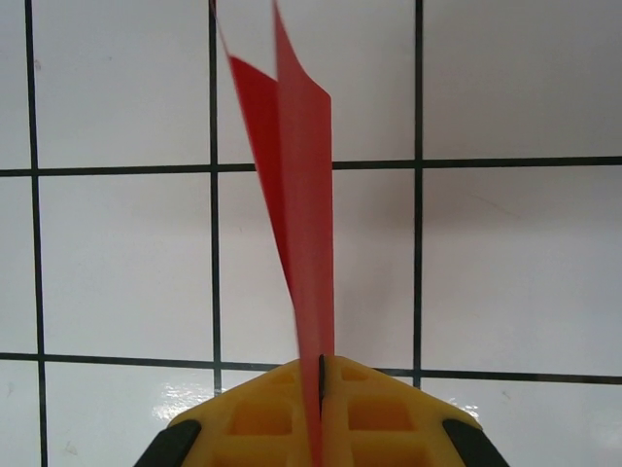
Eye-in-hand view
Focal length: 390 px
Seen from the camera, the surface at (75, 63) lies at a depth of 198 millimeters.
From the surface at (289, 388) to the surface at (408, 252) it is 123 millimeters.
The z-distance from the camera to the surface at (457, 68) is 177 millimeters.
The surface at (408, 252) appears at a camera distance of 183 millimeters.
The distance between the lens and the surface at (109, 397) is 204 millimeters.
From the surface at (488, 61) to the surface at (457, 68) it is 14 millimeters.
